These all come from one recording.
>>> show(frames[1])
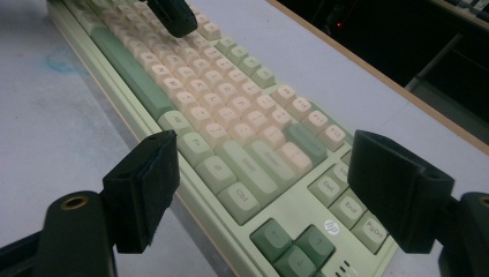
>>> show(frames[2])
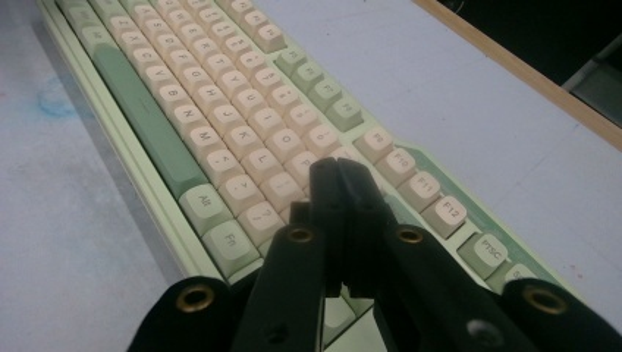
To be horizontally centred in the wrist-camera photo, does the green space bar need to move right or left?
right
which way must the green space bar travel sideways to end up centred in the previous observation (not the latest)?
right
